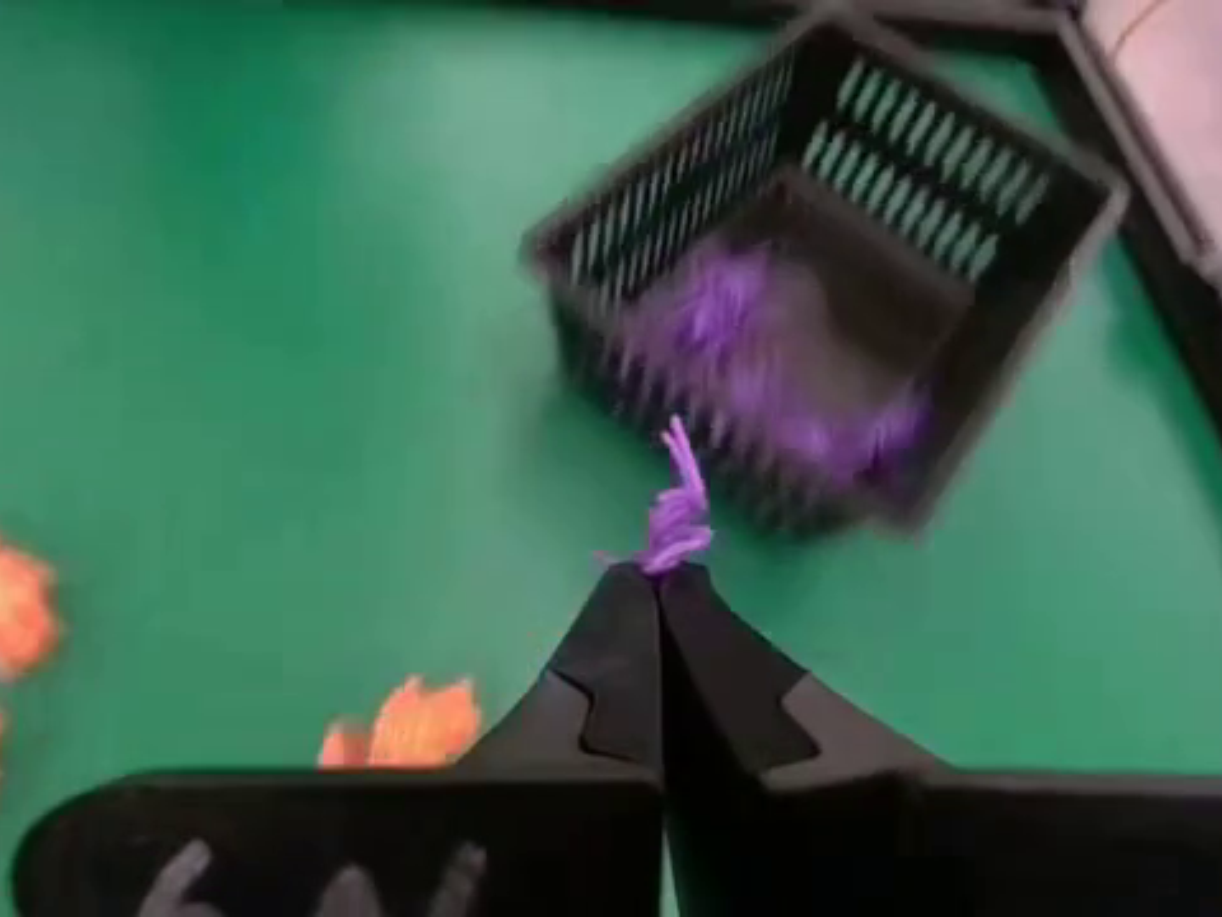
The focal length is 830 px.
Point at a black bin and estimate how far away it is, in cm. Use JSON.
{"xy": [833, 245], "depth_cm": 29.0}
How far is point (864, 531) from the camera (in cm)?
23.9
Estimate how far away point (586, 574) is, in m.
0.220
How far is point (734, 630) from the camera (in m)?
0.084
